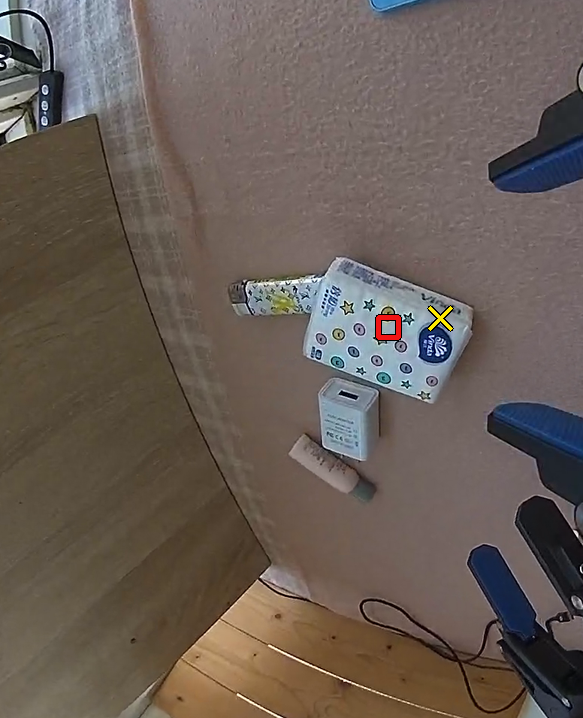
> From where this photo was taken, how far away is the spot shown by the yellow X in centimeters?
Somewhere near 20.7 cm.
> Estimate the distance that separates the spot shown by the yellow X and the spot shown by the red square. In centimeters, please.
Looks like 2.5 cm.
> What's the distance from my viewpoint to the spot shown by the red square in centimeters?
It's about 21.6 cm away.
